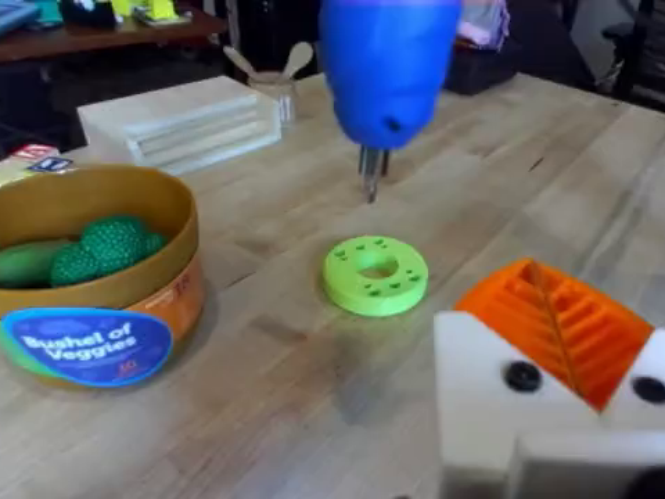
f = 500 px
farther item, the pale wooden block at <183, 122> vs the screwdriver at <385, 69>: The pale wooden block
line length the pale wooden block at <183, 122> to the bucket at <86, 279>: 12.6 in
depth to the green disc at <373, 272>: 17.0 in
